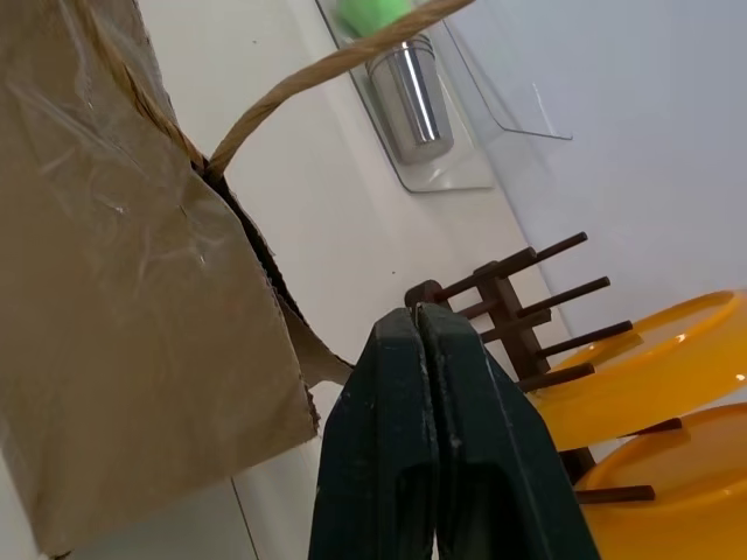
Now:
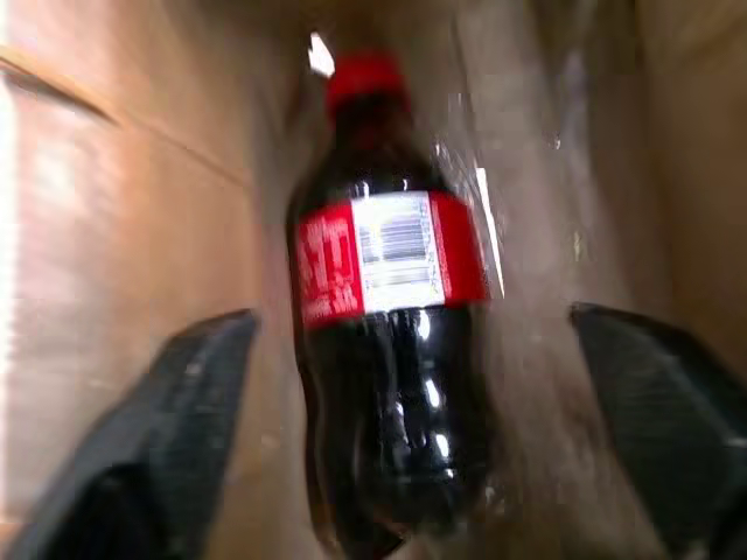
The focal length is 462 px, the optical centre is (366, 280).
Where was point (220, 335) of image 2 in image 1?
on the gripper
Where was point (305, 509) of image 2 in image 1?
out of view
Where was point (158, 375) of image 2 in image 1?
on the gripper
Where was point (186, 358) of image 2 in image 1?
on the gripper
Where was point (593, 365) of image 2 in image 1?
on the gripper
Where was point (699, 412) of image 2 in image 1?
on the gripper
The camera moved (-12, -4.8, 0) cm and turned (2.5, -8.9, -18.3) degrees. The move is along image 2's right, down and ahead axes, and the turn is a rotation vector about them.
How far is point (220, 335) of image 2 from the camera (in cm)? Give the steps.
In image 1: it moves with the camera, so can't triangulate
Depth ≈ 8.1 cm
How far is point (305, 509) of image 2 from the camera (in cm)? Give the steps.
In image 1: out of view, so can't triangulate
Depth ≈ 13.3 cm
